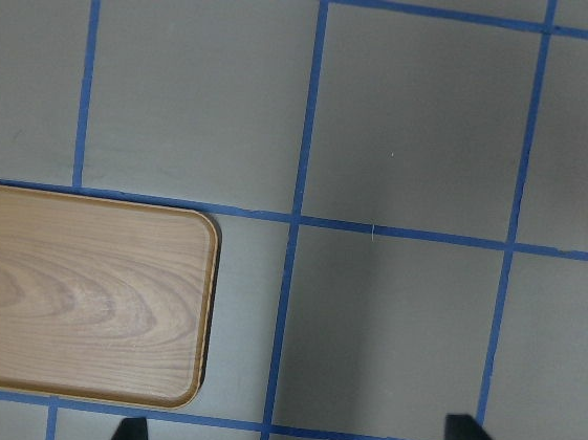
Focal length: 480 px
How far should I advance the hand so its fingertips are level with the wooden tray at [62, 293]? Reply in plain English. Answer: That'd be 37.7 centimetres.
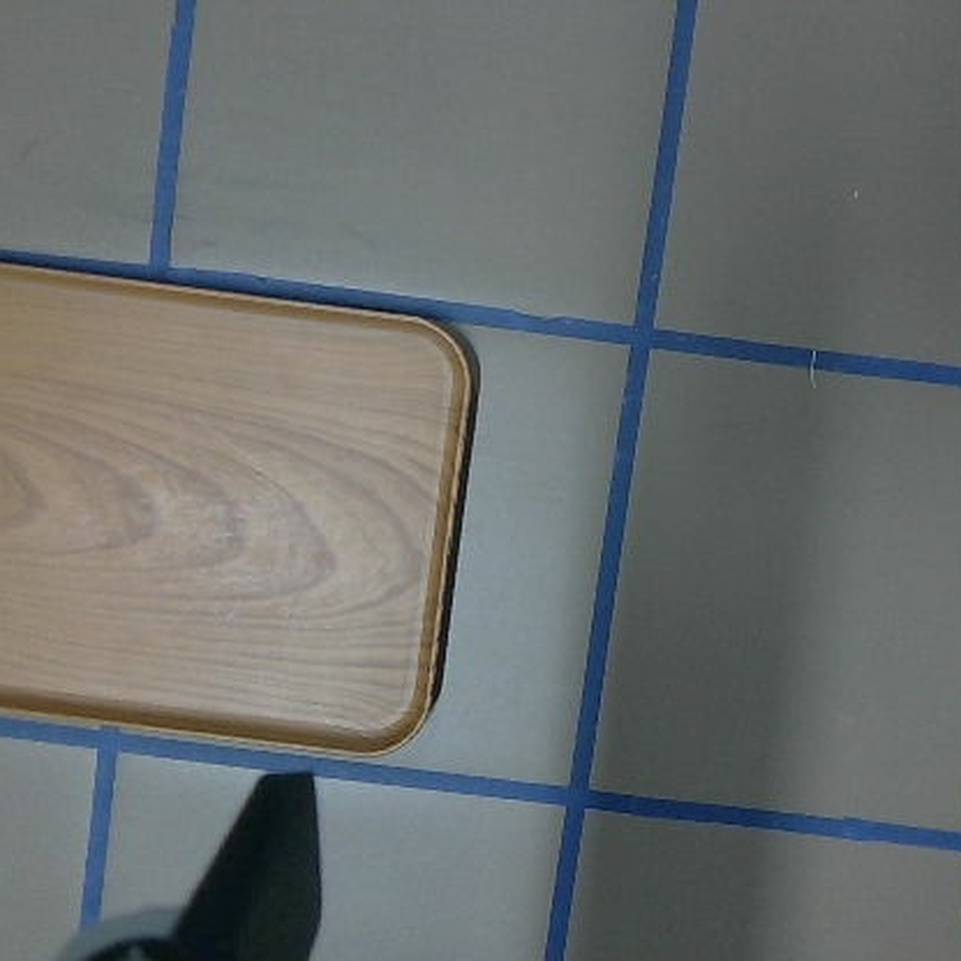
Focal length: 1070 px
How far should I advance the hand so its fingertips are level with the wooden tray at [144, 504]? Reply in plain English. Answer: That'd be 37.6 centimetres.
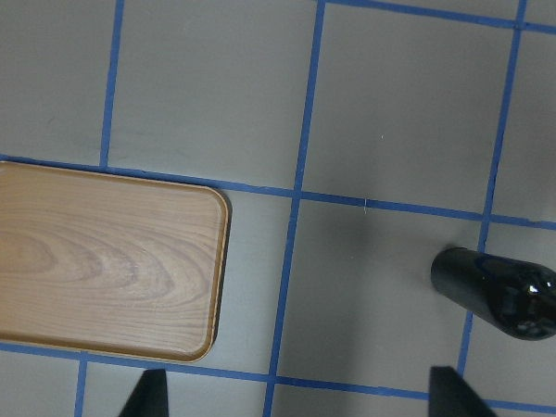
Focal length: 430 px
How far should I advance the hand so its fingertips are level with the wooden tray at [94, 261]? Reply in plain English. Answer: That'd be 37.7 centimetres.
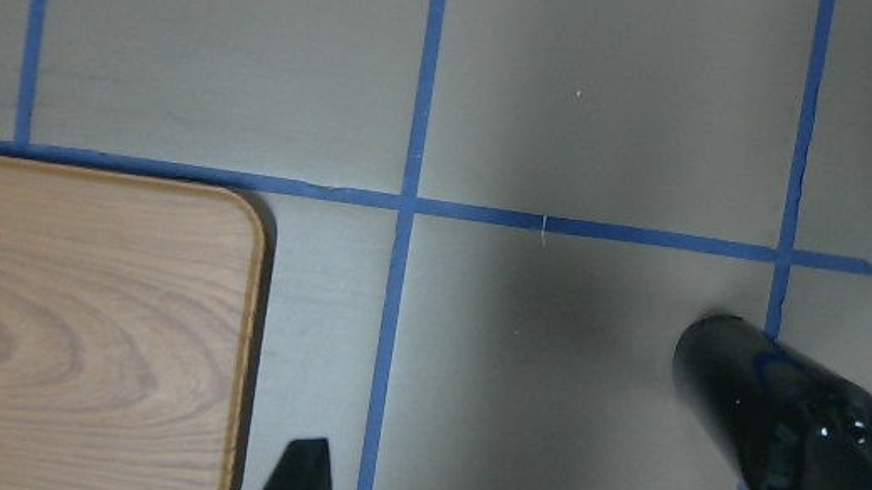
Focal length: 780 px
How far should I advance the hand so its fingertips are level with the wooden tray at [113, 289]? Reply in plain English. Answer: That'd be 32.1 centimetres.
